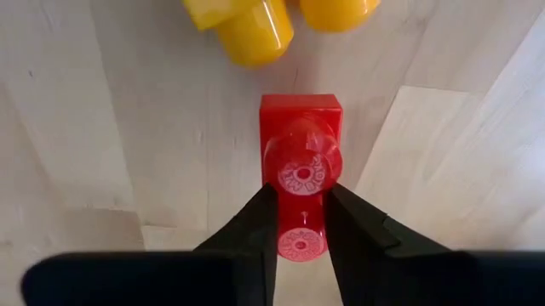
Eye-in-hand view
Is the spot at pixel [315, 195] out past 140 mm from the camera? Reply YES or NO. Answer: NO
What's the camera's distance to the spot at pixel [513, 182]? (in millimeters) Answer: 181 mm
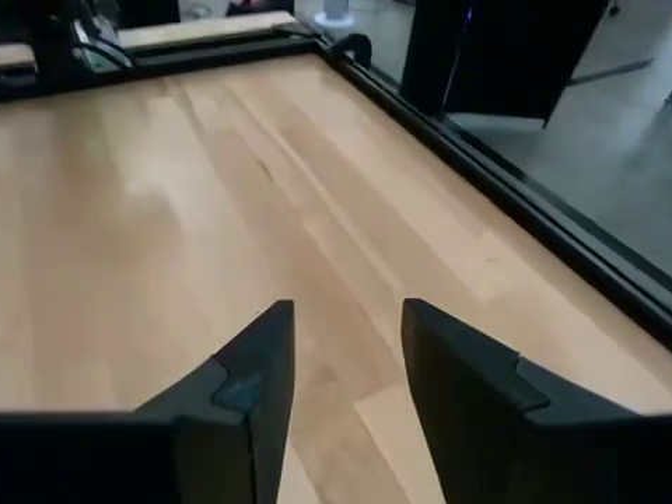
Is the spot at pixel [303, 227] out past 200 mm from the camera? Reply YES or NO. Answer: YES
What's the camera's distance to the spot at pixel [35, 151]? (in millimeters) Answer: 480 mm
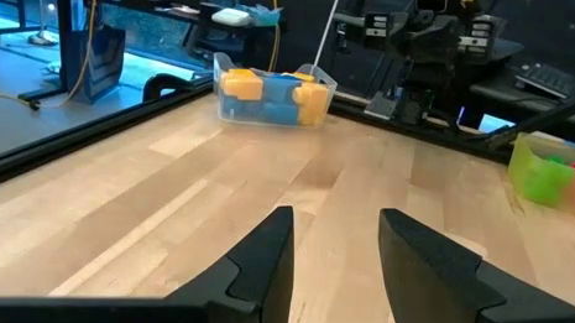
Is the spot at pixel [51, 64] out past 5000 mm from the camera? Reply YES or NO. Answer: NO
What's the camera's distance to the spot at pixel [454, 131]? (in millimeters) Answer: 765 mm
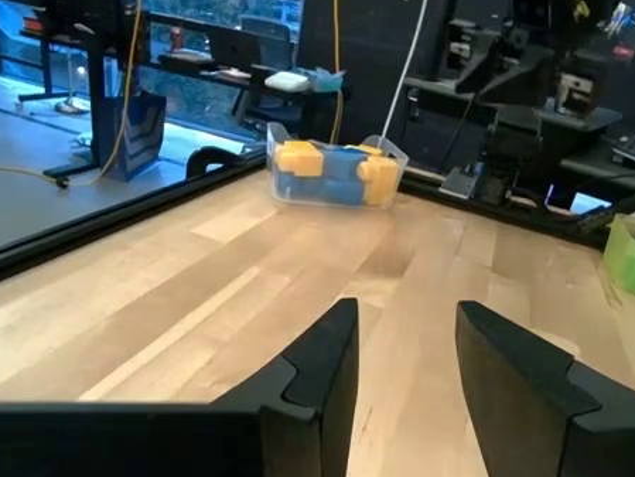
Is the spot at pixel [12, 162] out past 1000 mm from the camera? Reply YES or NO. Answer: YES
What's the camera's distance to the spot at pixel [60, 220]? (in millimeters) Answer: 2268 mm
